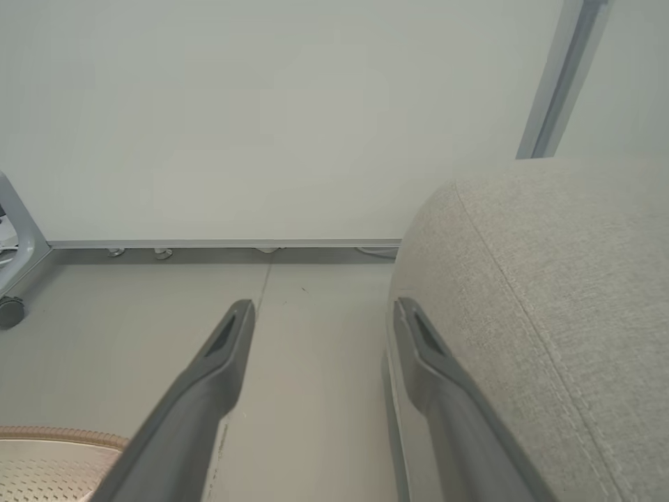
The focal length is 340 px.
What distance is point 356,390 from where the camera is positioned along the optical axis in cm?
51.0

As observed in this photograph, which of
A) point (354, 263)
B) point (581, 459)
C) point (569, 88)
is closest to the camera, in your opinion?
point (581, 459)

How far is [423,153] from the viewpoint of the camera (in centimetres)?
60.6

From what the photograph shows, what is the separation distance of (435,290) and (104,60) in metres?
0.560

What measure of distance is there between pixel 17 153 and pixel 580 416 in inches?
31.93

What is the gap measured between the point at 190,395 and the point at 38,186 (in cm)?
75.4

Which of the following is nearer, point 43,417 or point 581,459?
point 581,459

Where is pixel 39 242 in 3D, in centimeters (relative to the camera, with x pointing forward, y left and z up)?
(65.7, 60.3, 1.6)

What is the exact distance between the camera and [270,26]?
1.544 feet

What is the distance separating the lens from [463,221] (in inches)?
11.27

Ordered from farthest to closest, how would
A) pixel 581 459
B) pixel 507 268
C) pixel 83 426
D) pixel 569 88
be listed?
pixel 569 88
pixel 83 426
pixel 507 268
pixel 581 459

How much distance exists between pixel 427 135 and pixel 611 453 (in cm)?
52.9

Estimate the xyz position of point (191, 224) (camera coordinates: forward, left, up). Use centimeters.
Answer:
(67.0, 28.7, 5.2)

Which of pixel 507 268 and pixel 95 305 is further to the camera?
pixel 95 305

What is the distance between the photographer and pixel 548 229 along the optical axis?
0.778 feet

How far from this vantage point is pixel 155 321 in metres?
0.613

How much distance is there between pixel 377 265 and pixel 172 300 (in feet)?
1.392

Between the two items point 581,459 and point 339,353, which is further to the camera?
point 339,353

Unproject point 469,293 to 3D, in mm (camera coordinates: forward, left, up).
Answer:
(241, -92, -29)

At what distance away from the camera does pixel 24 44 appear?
1.488 feet

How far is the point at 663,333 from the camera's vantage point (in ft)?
0.526

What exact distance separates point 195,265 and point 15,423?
390 mm

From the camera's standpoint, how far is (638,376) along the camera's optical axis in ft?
0.494
